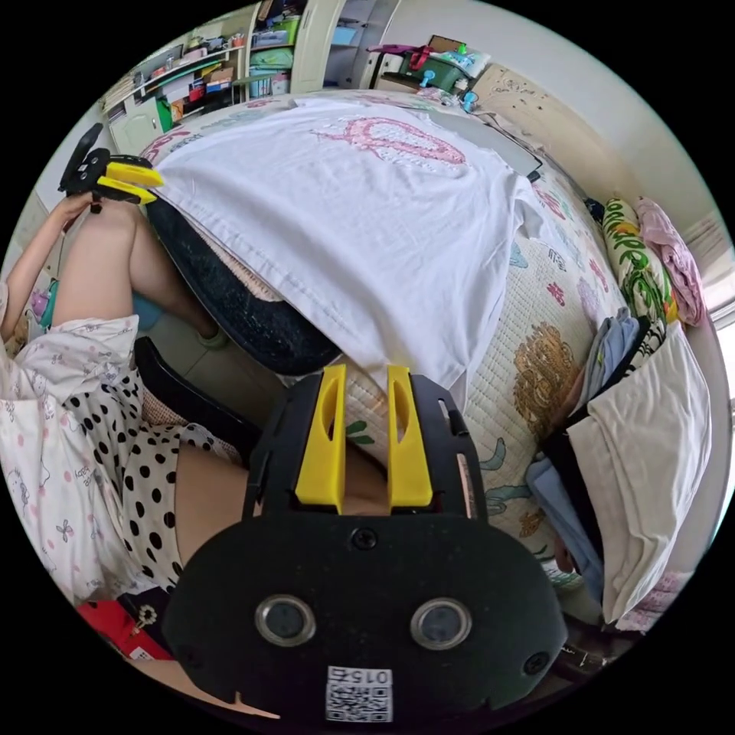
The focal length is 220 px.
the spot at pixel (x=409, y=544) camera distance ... 1.7 inches
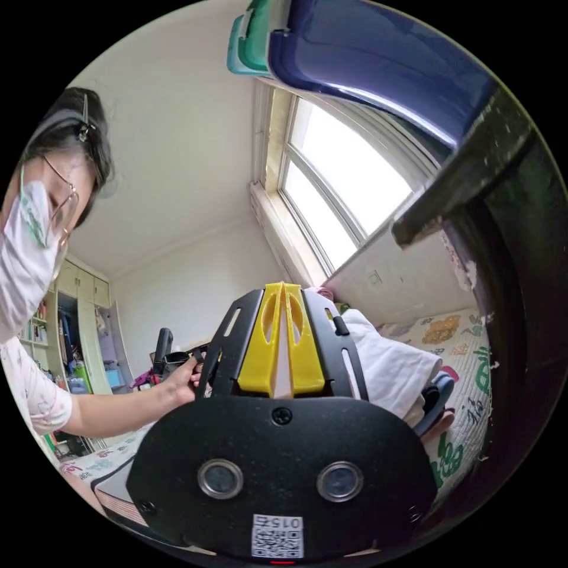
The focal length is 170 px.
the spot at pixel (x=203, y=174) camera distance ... 95.1 inches
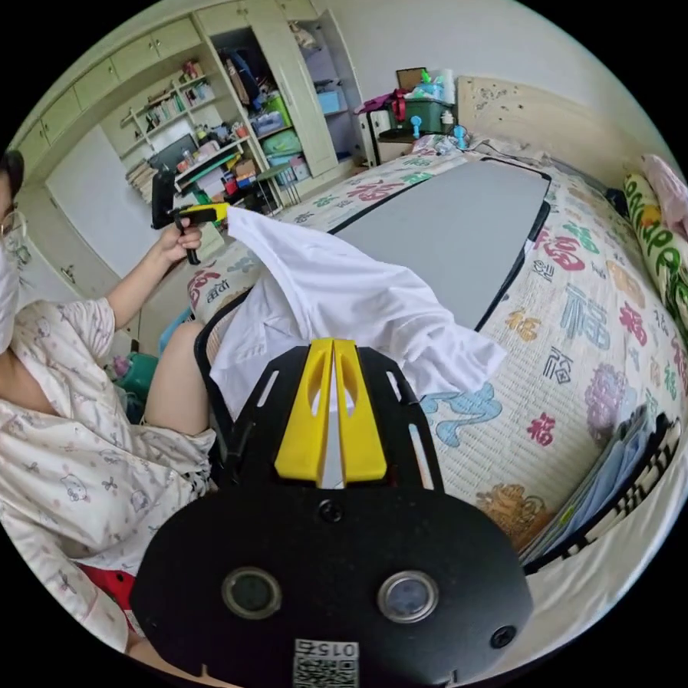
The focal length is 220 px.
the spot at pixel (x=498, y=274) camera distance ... 20.9 inches
